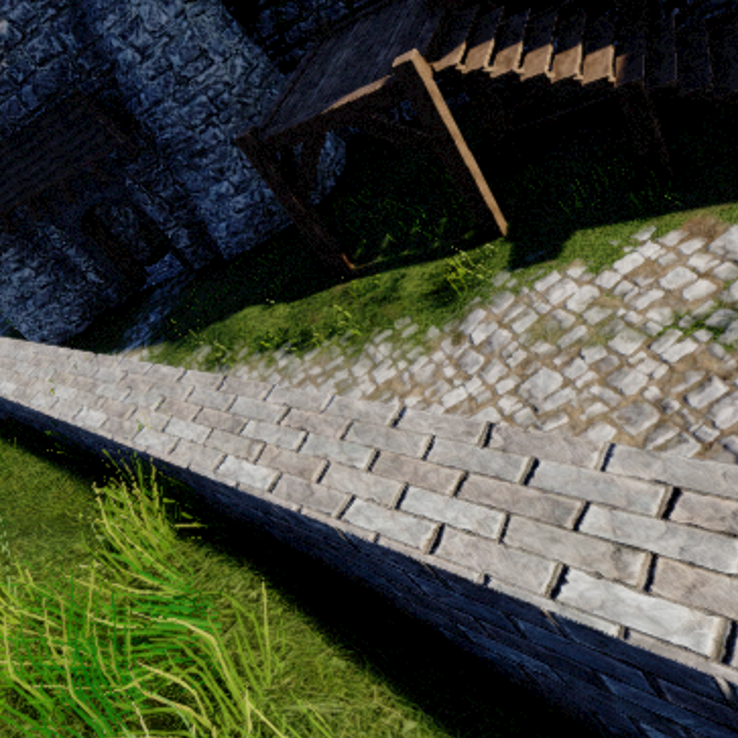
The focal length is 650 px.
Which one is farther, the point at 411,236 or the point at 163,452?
the point at 411,236

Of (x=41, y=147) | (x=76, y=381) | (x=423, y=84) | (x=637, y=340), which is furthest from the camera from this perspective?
(x=41, y=147)

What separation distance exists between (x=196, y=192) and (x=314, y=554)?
1374 cm

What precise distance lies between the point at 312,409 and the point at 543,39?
27.4 ft

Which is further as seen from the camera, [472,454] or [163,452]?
[163,452]

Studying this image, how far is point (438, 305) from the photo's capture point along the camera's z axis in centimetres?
1020

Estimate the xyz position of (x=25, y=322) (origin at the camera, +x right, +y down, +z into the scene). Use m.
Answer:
(-10.23, -1.39, 18.30)

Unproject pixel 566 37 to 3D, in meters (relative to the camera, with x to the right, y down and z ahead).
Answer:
(2.74, -4.67, 9.10)

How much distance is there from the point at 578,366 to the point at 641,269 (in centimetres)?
157

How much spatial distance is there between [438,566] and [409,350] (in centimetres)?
803

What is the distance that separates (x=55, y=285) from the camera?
1787 cm

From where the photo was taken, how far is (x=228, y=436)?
2.85 metres

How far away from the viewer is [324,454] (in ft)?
8.13

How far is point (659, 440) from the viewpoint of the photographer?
686cm

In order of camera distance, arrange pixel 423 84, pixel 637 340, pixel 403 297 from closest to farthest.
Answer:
pixel 637 340 < pixel 423 84 < pixel 403 297

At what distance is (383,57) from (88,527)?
8.45m

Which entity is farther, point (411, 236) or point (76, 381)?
point (411, 236)

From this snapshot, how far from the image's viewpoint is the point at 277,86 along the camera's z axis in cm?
1381

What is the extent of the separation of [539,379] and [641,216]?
278 cm

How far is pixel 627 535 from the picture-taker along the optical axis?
1750mm

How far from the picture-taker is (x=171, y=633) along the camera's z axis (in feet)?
8.52

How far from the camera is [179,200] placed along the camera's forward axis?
15609 mm

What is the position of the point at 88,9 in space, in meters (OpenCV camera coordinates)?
(-5.67, -7.28, 12.05)
